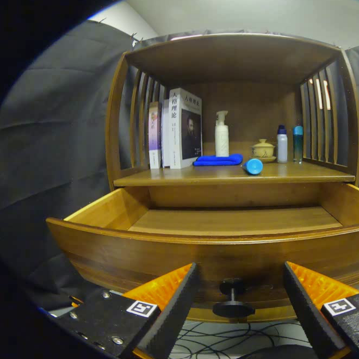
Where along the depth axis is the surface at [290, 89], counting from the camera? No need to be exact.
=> 52 cm
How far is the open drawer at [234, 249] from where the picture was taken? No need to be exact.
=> 12 cm
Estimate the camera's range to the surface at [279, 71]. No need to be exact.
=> 42 cm
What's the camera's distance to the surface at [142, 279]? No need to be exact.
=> 16 cm
